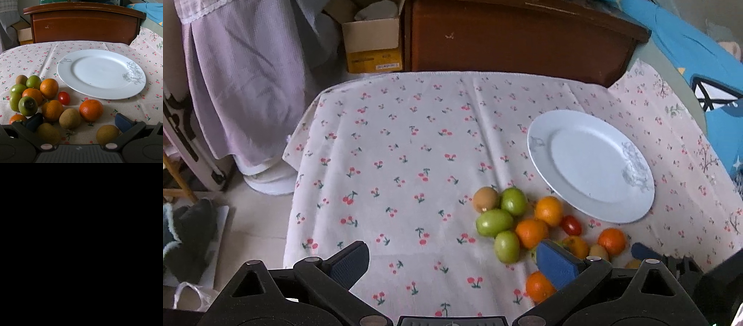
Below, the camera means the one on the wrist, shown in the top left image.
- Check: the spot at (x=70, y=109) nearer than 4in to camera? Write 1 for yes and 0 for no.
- 0
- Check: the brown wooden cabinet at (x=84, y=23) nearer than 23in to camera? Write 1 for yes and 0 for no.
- 1
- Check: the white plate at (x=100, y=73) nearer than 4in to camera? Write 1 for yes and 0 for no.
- 0
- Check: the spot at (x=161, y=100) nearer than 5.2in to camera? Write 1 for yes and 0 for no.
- 0
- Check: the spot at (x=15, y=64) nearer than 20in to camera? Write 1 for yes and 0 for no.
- 1
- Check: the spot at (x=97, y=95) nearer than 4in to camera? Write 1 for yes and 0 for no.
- 0
